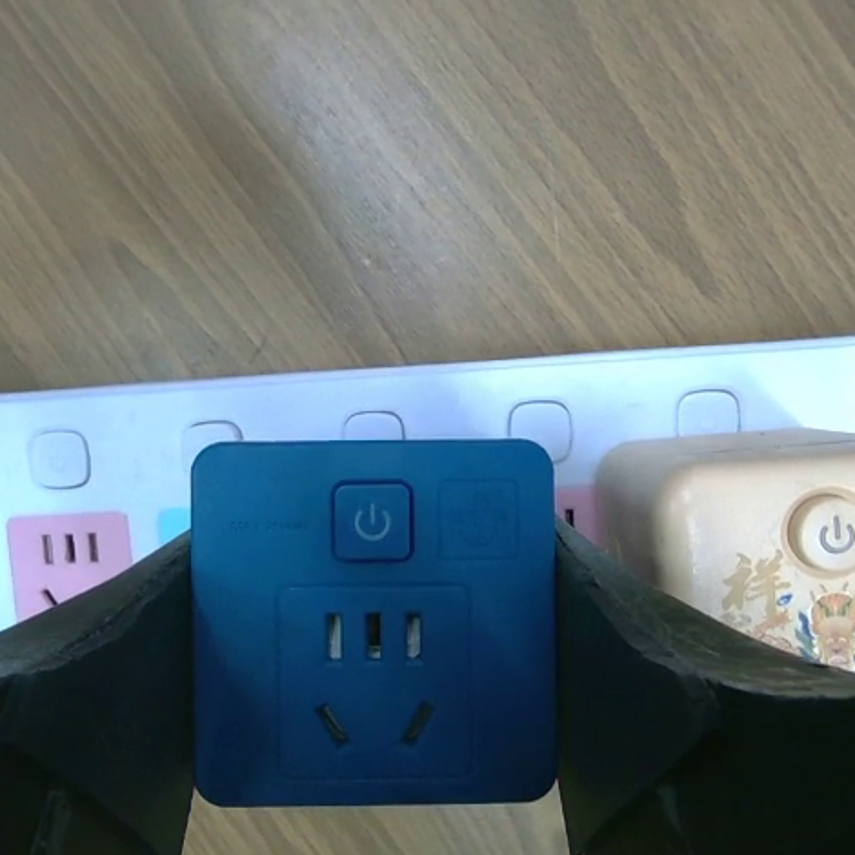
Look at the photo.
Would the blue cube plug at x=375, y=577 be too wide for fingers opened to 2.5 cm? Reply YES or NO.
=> YES
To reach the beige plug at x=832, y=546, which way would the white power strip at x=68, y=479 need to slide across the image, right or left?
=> right
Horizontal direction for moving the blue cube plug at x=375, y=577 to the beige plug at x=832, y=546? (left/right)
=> right
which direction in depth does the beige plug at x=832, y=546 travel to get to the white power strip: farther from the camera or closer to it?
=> farther
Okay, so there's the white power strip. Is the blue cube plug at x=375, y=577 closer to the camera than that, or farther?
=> closer
